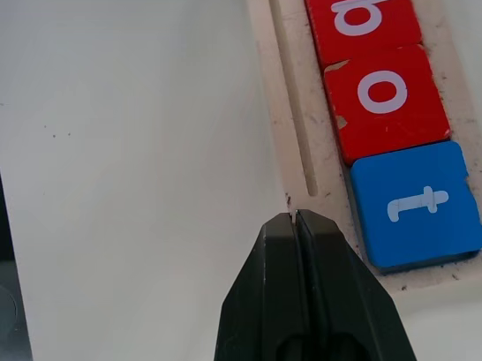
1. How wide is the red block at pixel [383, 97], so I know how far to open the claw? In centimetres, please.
Approximately 3.1 centimeters.
